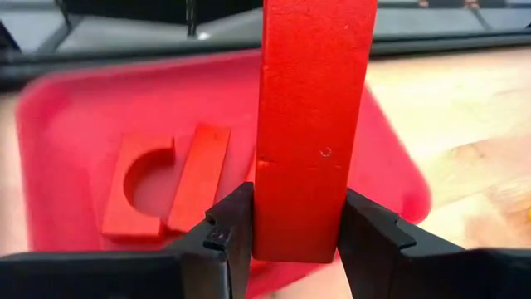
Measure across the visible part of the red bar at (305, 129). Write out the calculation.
Physical span ≈ 2.8 cm
Endpoints: (258, 127), (355, 132)
Span in pixels = √((355 − 258)² + (132 − 127)²) = 97 px
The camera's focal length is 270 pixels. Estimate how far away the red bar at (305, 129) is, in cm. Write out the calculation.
Distance from the camera = focal length × physical span ÷ span in pixels = 270 × 2.8 ÷ 97 = 7.8 cm
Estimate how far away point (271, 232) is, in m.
0.088
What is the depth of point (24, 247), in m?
0.148
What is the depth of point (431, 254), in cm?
5.5
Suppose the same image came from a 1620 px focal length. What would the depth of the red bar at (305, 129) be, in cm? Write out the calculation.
Distance from the camera = focal length × physical span ÷ span in pixels = 1620 × 2.8 ÷ 97 = 46.8 cm
